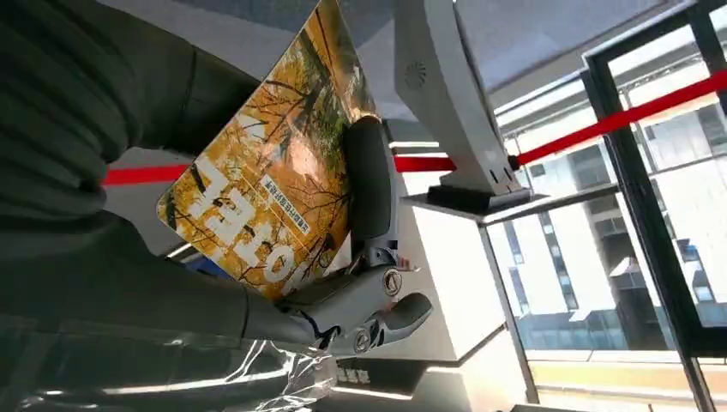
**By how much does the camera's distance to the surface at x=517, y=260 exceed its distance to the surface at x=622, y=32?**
The depth of the surface at x=517, y=260 exceeds that of the surface at x=622, y=32 by 1.20 m.

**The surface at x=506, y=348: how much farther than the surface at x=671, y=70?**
The camera's distance to the surface at x=506, y=348 is greater than its distance to the surface at x=671, y=70 by 0.66 m.

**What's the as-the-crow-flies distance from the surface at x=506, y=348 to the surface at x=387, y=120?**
In the real scene, the surface at x=506, y=348 and the surface at x=387, y=120 are separated by 2.29 m, point to point.

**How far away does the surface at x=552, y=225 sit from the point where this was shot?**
The surface at x=552, y=225 lies at roughly 3.41 m from the camera.

